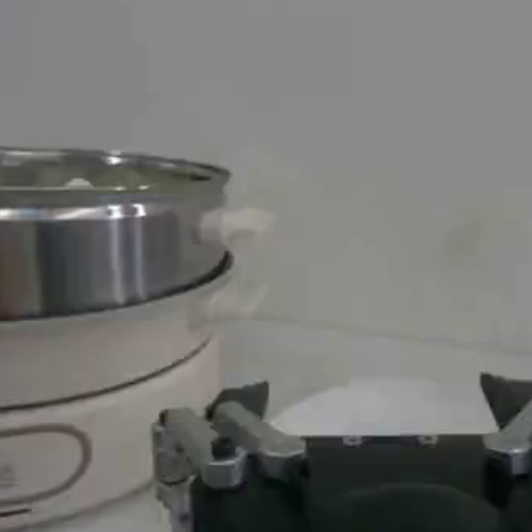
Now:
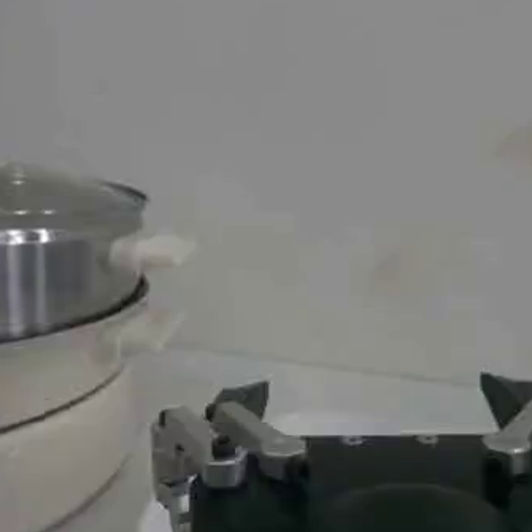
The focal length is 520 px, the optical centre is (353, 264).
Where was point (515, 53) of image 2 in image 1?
out of view
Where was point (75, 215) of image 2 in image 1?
[166, 190]
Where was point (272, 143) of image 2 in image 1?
[340, 115]
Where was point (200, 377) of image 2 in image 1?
[278, 345]
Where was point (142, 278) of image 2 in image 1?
[226, 251]
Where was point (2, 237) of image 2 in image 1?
[105, 211]
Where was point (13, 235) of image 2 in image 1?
[114, 210]
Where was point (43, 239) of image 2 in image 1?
[140, 212]
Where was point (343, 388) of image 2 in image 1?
[416, 356]
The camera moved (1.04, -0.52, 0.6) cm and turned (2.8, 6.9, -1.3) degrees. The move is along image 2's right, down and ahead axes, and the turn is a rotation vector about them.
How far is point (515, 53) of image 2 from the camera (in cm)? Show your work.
In image 1: out of view, so can't triangulate
Depth by eye ~ 59.8 cm
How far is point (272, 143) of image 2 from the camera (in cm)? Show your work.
In image 1: (340, 115)
Lens distortion: small
Without the rotation = (340, 115) rotated by (-2.8, -6.9, 1.3) degrees = (281, 140)
Parallax in x = 281 - 272 = 9 px, too small to triangulate
Depth by eye ~ 63.0 cm
